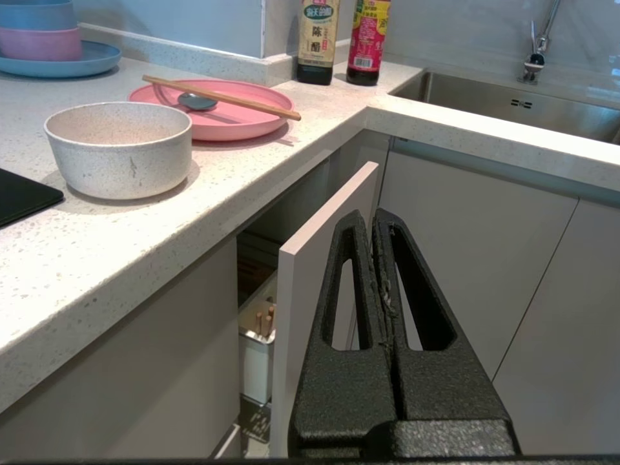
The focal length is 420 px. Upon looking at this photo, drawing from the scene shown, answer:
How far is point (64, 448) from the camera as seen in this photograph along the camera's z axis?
1.043ft

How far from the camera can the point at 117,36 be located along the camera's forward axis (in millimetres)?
796

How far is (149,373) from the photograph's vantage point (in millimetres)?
390

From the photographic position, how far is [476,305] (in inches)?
31.30

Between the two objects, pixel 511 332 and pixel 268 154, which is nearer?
pixel 268 154

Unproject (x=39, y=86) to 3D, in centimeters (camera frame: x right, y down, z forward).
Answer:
(-37.8, -20.5, 60.7)

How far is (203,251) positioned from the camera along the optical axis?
37.8 centimetres

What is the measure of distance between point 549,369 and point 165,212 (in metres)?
0.79

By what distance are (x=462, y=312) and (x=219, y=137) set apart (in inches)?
23.20

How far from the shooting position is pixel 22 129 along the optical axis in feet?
1.54

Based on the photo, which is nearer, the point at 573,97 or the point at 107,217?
the point at 107,217

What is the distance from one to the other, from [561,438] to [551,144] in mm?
652

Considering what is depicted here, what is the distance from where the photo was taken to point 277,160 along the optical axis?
1.531 feet

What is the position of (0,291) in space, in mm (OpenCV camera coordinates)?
(-187, 36, 262)

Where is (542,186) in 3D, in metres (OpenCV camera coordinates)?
(0.370, -0.072, 0.641)

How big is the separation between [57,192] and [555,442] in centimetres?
102.9

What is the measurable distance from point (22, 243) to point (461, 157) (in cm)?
60.0

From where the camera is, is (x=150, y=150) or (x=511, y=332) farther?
(x=511, y=332)

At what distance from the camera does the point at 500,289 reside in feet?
2.49

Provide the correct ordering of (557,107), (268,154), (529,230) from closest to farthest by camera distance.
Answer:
(268,154), (529,230), (557,107)

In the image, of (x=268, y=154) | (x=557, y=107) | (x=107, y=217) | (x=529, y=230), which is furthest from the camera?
(x=557, y=107)

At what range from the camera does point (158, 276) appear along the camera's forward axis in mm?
332

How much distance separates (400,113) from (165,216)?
457mm
